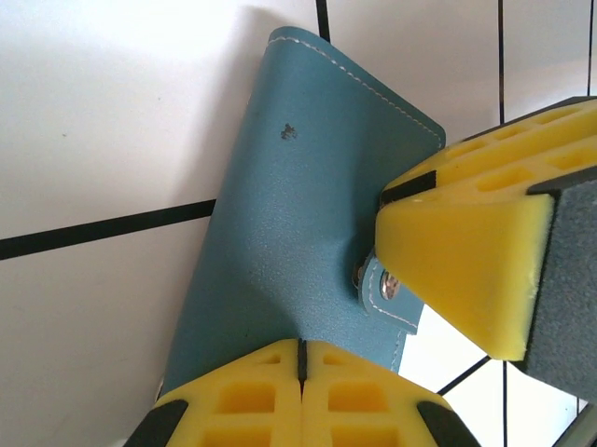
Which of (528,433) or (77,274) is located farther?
(528,433)

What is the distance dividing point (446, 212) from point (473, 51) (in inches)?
4.38

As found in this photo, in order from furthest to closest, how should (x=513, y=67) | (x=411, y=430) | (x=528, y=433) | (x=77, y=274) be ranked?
(x=528, y=433) > (x=513, y=67) > (x=77, y=274) > (x=411, y=430)

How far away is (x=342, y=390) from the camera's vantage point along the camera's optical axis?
71mm

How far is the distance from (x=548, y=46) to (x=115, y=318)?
8.92 inches

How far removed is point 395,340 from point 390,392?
0.052 m

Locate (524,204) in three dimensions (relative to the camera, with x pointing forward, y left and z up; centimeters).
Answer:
(6.1, -3.8, 0.4)

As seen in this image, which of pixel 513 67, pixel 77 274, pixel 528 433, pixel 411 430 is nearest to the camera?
pixel 411 430

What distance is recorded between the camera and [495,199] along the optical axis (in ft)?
0.221

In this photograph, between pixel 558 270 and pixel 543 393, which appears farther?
pixel 543 393

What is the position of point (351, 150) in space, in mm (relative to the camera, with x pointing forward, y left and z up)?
(98, -14, 20)

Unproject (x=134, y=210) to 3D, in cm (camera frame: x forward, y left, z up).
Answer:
(8.4, 3.7, 0.3)

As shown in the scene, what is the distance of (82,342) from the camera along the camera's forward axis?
0.081 m

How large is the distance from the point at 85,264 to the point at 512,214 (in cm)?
8.5

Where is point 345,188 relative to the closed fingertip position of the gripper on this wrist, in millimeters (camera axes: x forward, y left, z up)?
(5, -12, 44)

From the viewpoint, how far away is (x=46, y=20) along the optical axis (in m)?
0.072

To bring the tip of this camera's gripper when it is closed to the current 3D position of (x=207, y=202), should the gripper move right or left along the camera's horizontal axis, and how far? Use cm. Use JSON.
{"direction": "left", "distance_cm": 2.4}

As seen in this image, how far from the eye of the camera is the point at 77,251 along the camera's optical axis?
78mm

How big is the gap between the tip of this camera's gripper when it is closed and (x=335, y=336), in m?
0.012

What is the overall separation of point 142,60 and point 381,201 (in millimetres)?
70

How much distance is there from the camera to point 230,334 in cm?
8.5

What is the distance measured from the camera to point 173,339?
3.44 inches

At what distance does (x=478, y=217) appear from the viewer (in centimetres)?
6.8

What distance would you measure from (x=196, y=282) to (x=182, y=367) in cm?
1.9

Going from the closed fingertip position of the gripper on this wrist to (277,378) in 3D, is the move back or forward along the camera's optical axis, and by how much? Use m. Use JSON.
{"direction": "back", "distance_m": 0.022}

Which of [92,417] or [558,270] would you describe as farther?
[92,417]

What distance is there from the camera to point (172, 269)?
0.090 meters
